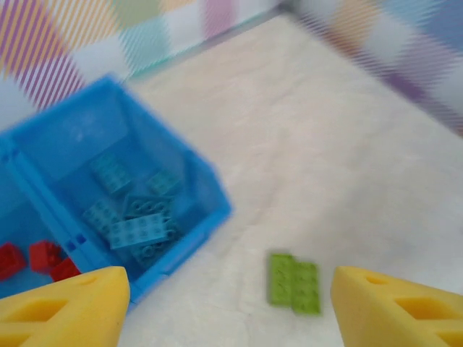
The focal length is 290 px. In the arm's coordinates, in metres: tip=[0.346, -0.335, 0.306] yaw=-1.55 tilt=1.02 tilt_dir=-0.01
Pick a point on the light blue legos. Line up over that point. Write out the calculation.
Light blue legos: at (134, 213)
Going straight down, the gripper lands at: (215, 332)
Offset right in the picture ≈ -0.112 m
Offset up in the picture ≈ 0.139 m
Picture right, in the arm's axes = (cos(yaw), sin(yaw)) = (cos(-1.55), sin(-1.55)) = (0.021, -1.000)
Picture up, in the arm's axes = (-sin(yaw), cos(yaw)) = (1.000, 0.021)
Move = offset right * picture right + offset up * picture up = -0.112 * (0.021, -1.000) + 0.139 * (1.000, 0.021) = (0.137, 0.115) m
Goal = tip + move = (0.346, -0.335) + (0.137, 0.115) = (0.483, -0.220) m
Distance to move = sqrt(0.137^2 + 0.115^2) = 0.179 m
Lined up before moving (within 0.02 m)? 0.179 >= 0.02, so no
